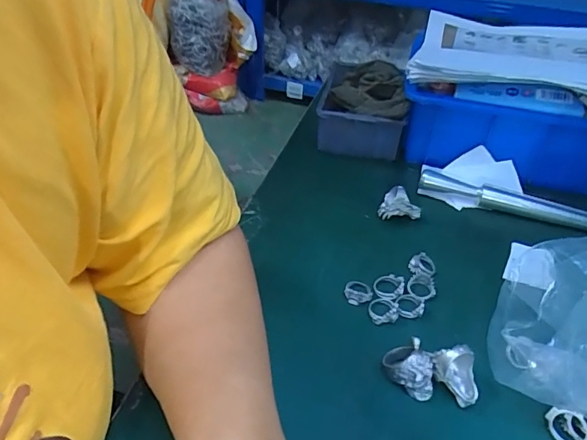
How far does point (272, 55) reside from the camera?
2605 mm

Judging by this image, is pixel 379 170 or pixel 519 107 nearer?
pixel 519 107

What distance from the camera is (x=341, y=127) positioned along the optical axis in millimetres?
495

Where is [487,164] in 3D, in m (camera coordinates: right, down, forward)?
(0.204, -0.058, 0.475)

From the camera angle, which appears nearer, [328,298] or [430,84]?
[328,298]

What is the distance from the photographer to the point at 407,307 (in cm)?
34.9

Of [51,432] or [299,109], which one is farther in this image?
[299,109]

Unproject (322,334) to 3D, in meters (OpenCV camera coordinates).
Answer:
(0.021, 0.084, 0.338)

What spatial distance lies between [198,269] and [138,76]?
119mm

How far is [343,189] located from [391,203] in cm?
7.1

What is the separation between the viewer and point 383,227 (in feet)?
1.41

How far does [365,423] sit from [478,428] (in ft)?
0.23

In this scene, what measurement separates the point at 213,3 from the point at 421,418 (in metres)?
2.48

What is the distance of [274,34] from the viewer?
2618 millimetres

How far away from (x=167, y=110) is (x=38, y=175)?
7.1cm

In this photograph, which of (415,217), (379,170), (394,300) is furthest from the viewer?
(379,170)

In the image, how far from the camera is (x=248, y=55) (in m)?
2.38

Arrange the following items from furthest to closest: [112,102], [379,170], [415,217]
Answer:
[379,170]
[415,217]
[112,102]

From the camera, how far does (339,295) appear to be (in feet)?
1.18

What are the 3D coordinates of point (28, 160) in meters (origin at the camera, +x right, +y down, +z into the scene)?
(-0.091, -0.020, 0.162)

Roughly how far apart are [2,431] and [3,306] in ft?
0.17

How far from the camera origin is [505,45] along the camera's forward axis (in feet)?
1.77

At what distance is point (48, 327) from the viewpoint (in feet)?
0.59
